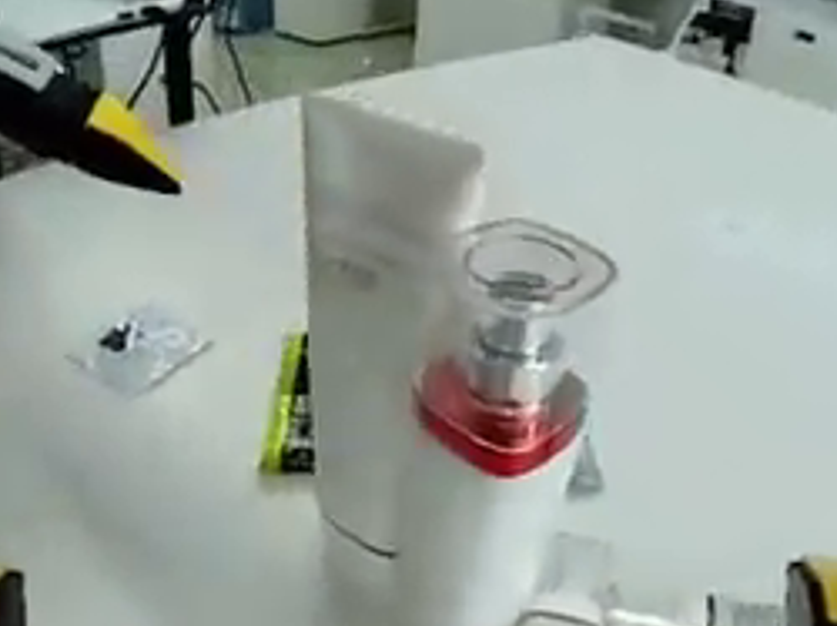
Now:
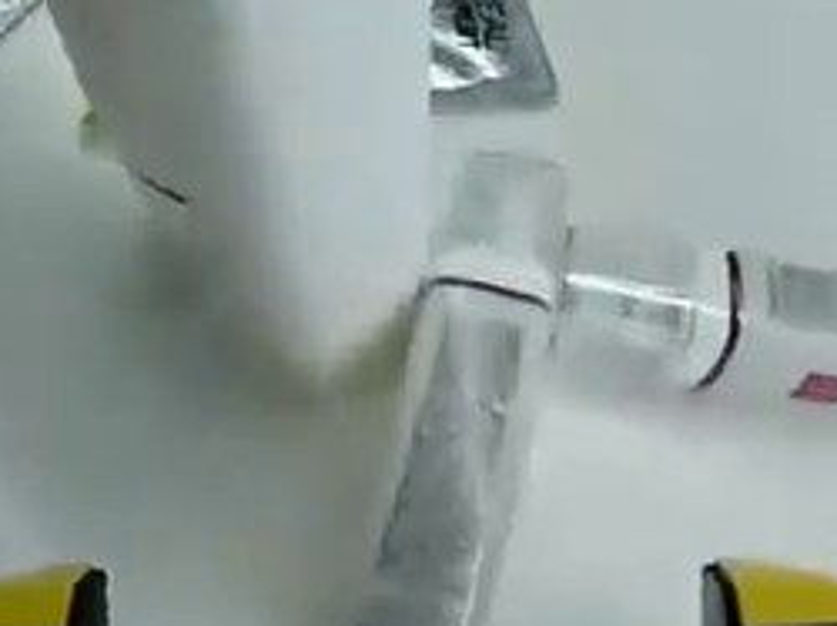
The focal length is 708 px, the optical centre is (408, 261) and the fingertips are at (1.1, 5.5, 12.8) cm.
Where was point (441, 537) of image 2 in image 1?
out of view
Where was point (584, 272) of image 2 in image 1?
[619, 609]
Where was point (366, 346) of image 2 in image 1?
out of view
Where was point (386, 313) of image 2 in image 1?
out of view
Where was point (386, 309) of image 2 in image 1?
out of view
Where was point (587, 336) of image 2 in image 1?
out of view
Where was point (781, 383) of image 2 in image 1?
out of view
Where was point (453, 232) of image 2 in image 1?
[542, 584]
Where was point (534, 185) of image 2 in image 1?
[590, 556]
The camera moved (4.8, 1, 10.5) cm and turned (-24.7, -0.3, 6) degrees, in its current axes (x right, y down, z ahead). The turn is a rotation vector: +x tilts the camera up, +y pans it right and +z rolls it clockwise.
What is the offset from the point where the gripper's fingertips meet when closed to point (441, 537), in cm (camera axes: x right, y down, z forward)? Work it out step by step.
In image 1: out of view, so can't triangulate
Depth ≈ 12.2 cm
Right of the camera ≈ 0.6 cm
Down from the camera ≈ 5.0 cm
Offset = (right, down, depth) - fingertips = (0.6, 5.0, 12.2) - (1.1, 5.5, 12.8) = (-0.5, -0.5, -0.6) cm
Between the fingers? yes
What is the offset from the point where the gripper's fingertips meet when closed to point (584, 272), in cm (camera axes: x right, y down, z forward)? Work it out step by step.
In image 1: (619, 609)
Lens distortion: too large to triangulate
Depth ≈ 15.9 cm
Right of the camera = (x - centre x) * depth / focal length = (584 - 408) * 15.9 / 708 = 4.0 cm
Down from the camera = (y - centre y) * depth / focal length = (272 - 261) * 15.9 / 708 = 0.2 cm
Offset = (right, down, depth) - fingertips = (4.0, 0.2, 15.9) - (1.1, 5.5, 12.8) = (2.9, -5.3, 3.1) cm
Between the fingers? no
